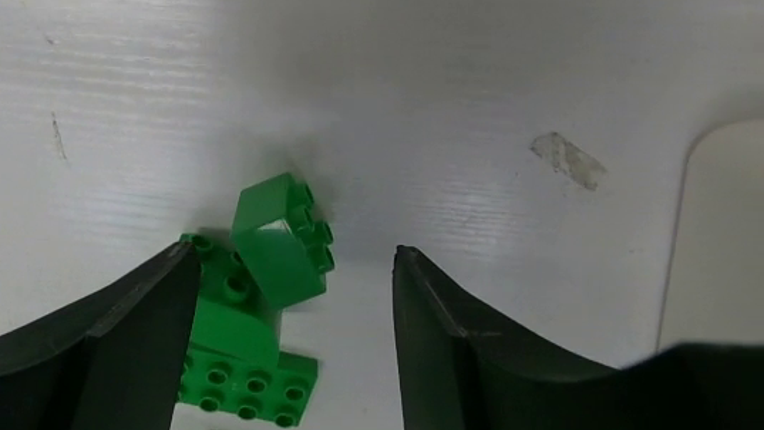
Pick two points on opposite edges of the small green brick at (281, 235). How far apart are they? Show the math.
Actual span ≈ 4.2 cm
Opposite edges: (254, 185), (314, 296)
Span in pixels = √((314 − 254)² + (296 − 185)²) = 126 px
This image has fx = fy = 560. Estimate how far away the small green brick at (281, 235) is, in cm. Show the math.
Depth = focal length × actual span ÷ span in pixels = 560 × 4.2 ÷ 126 = 18.7 cm
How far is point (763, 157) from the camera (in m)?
0.178
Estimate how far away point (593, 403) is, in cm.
4.3
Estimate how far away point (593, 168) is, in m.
0.192
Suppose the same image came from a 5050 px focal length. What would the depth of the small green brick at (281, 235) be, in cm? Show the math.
Depth = focal length × actual span ÷ span in pixels = 5050 × 4.2 ÷ 126 = 168.3 cm
